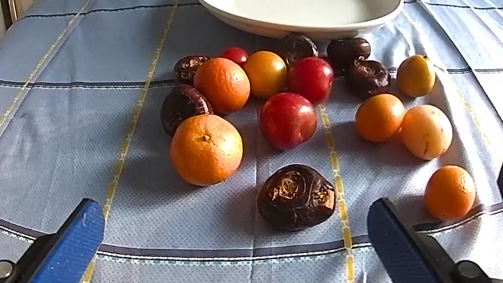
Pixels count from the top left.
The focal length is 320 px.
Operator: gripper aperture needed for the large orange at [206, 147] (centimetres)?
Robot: Maybe 4.7 cm.
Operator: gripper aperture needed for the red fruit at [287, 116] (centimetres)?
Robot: Maybe 4.0 cm.
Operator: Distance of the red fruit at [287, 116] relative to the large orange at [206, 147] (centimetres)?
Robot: That's roughly 6.0 cm.
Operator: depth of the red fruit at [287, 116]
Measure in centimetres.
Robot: 21.7 cm, roughly.
